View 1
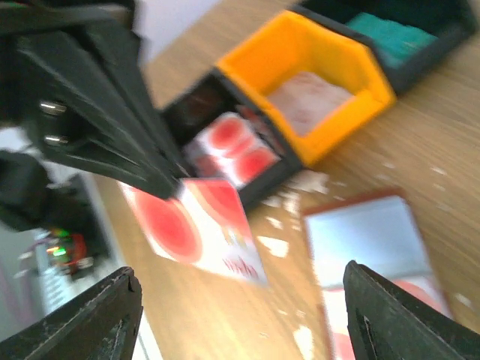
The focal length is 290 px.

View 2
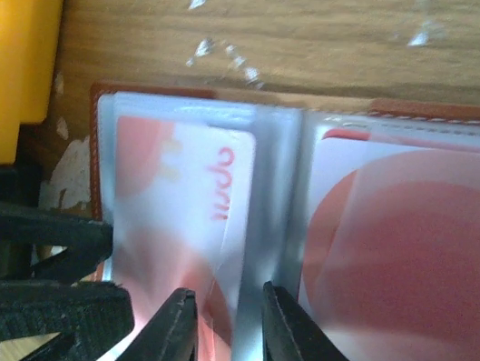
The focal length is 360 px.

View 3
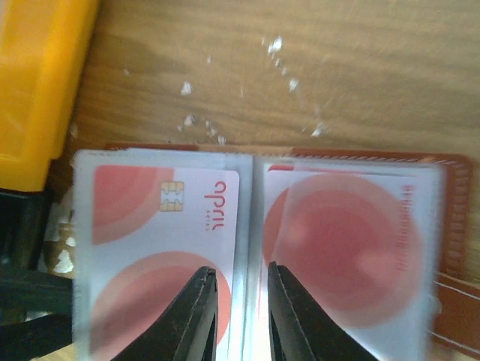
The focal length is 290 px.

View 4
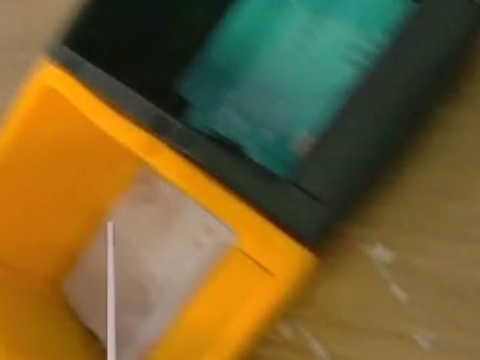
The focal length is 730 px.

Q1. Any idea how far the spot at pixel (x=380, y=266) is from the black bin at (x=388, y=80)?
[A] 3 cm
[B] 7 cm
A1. B

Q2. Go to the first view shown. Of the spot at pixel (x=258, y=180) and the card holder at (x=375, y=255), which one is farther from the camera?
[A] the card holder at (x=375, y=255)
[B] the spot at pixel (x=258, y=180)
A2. B

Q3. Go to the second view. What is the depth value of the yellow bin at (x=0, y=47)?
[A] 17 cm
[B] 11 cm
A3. B

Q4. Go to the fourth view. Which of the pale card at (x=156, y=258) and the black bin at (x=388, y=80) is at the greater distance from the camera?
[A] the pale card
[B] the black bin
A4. A

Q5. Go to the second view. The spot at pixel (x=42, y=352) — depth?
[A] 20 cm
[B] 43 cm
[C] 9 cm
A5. C

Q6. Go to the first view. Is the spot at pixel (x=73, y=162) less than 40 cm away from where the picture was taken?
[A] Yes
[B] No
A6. A

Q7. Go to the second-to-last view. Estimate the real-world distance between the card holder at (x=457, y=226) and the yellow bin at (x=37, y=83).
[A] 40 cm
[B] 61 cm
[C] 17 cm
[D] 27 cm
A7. C

